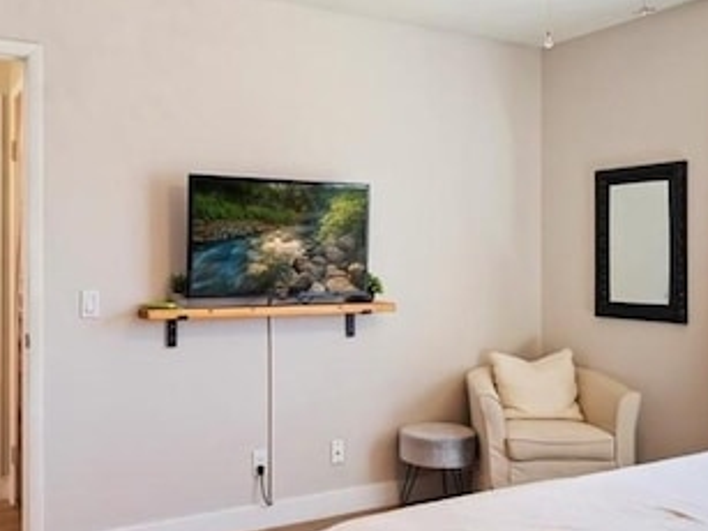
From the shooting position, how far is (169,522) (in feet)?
11.2

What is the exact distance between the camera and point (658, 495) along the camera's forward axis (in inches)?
85.6

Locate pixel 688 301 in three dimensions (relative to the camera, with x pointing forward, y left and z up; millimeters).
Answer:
(3864, -1661, -179)

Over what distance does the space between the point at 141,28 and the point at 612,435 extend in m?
3.01

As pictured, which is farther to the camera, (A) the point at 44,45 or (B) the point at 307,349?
(B) the point at 307,349

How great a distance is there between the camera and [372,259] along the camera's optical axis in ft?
13.2

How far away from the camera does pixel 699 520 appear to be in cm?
198

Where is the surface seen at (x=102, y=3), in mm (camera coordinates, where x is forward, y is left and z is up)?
(3245, 1129, 1172)

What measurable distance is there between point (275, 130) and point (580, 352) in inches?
85.9

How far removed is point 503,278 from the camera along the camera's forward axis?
4.54m

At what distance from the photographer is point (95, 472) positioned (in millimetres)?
3220

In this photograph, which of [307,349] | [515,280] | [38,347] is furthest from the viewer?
[515,280]

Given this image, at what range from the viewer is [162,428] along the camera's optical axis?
3393mm

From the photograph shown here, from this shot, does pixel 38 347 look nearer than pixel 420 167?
Yes

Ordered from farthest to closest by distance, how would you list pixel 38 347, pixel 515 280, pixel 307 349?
1. pixel 515 280
2. pixel 307 349
3. pixel 38 347

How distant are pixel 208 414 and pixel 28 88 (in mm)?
1682

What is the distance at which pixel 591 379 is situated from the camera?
4172 mm

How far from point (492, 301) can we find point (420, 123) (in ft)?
3.72

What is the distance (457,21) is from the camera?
162 inches

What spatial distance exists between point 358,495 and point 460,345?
1.03m

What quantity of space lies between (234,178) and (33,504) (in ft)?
5.54

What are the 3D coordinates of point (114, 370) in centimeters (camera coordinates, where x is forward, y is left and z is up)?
(327, 109, -47)

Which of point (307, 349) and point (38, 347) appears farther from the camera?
point (307, 349)
